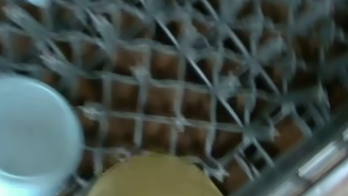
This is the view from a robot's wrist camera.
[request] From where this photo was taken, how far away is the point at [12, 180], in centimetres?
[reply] around 21.9 centimetres
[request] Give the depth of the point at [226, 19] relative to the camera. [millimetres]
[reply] around 347 millimetres
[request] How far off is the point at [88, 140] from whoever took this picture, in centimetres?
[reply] around 33.9 centimetres
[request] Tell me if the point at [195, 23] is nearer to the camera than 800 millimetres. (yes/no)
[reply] yes
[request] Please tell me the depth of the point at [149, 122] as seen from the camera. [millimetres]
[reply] around 345 millimetres
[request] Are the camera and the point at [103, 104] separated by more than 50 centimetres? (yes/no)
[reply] no
